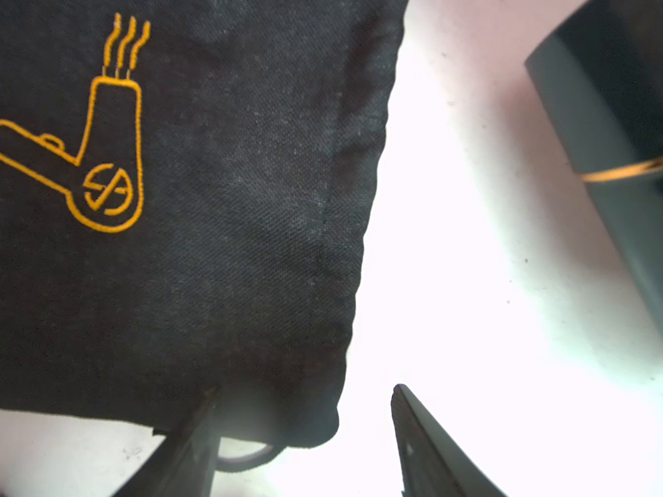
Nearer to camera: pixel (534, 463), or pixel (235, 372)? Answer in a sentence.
Pixel (235, 372) sits closer.

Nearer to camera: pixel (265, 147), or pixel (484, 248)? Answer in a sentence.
Pixel (265, 147) sits closer.

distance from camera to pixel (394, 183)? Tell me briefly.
About 0.117 m.

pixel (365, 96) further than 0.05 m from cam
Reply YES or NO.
YES

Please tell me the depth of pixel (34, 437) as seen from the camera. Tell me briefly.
0.108 m, roughly.

